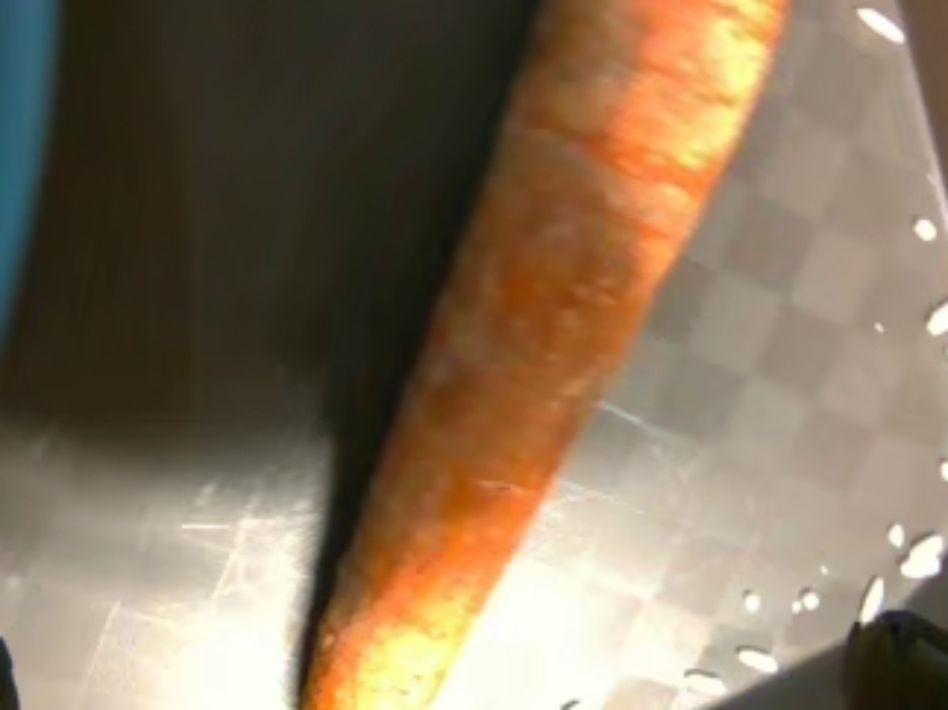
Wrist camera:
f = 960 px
Someone facing the camera is told to glance toward the orange carrot at [667, 1]. With 12 o'clock straight ahead, should they glance nearer 9 o'clock or 3 o'clock?

9 o'clock

Which side, left or right, should the arm veer to avoid clipping the orange carrot at [667, 1]?

left

